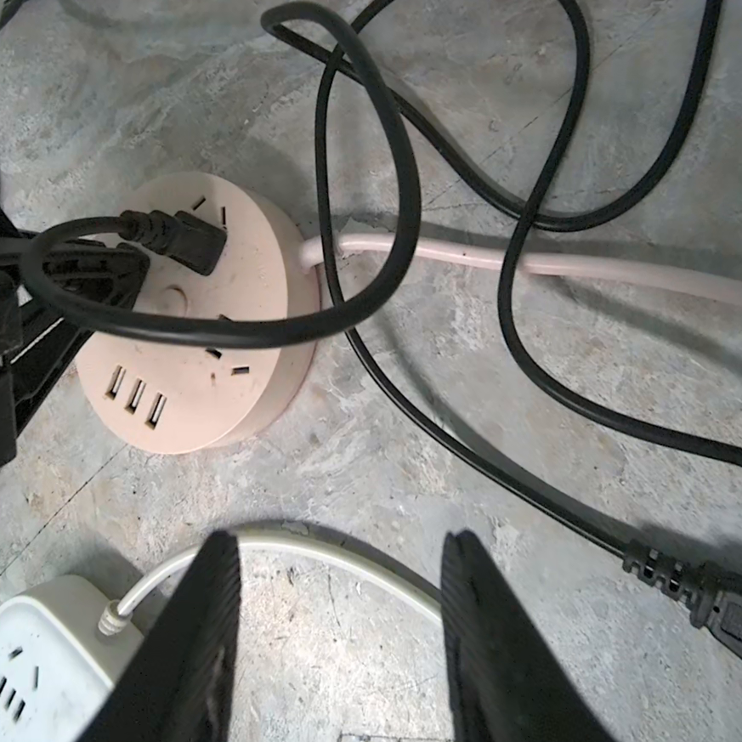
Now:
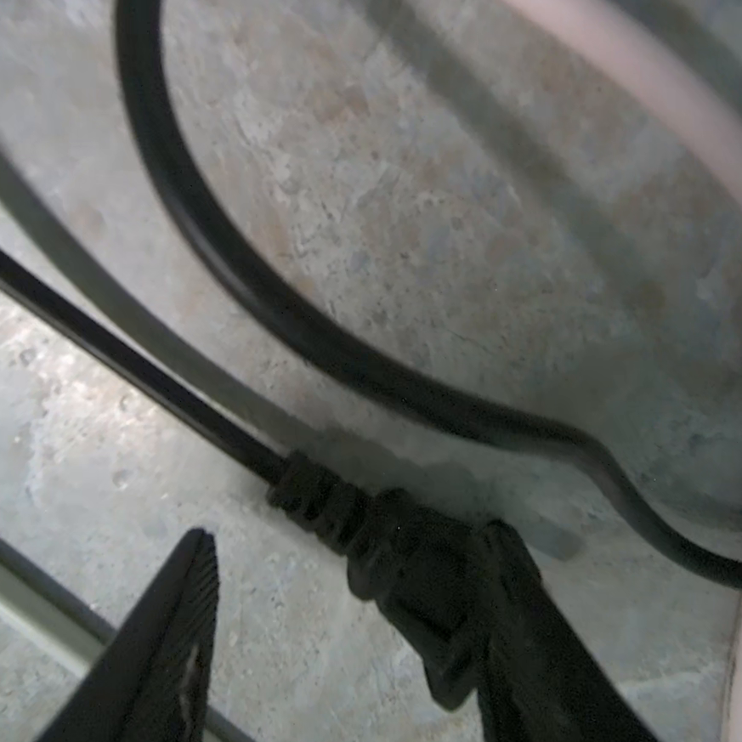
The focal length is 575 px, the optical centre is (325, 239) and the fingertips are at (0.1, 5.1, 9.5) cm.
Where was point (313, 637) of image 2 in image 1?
[701, 696]
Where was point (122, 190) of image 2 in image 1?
[506, 412]
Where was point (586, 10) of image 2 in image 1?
[683, 274]
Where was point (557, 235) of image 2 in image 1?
[732, 377]
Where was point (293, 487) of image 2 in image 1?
[631, 555]
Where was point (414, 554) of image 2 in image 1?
[719, 595]
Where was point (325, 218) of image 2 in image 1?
[602, 400]
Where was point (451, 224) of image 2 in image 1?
[669, 387]
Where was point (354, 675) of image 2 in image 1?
out of view
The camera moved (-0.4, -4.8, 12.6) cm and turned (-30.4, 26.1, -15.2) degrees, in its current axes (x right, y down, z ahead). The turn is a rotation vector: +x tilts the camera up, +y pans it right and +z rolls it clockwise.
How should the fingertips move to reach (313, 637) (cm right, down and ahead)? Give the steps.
Match in image 1: (701, 696)
Lens distortion: small
Without the rotation = (701, 696) rotated by (30.4, -26.1, 15.2) degrees = (299, 321)
Parallax in y = 321 - 637 = -316 px
Pixels from centre = 321 - 239 = 82 px
Depth = (focal length × move down - pixels from centre × move ahead) / parallax = (575 × (-4.8) - 82 × 12.6) / (-316) = (-2760 - 1033.2) / (-316) = -3793.2 / (-316) = 12.0 cm
Right of the camera ≈ -0.3 cm
Down from the camera ≈ 7.8 cm
From the fingertips = (right, down, depth) - fingertips = (-0.3, 7.8, 12.0) - (0.1, 5.1, 9.5) = (-0.4, 2.7, 2.5) cm
If I closed now, would that point be between the fingertips? no
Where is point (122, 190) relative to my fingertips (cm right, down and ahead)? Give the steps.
Match in image 1: (506, 412)
Lens distortion: small, but non-square pixels can throw off triangulation
Depth by eye ≈ 9.1 cm
Right of the camera = (x - centre x) × depth / focal length = (122 - 325) × 9.1 / 575 = -3.2 cm
Down from the camera = (y - centre y) × depth / focal length = (190 - 239) × 9.1 / 575 = -0.8 cm
From the fingertips = (right, down, depth) - fingertips = (-3.2, -0.8, 9.1) - (0.1, 5.1, 9.5) = (-3.3, -5.9, -0.4) cm
If I closed now, would that point be between the fingertips? no
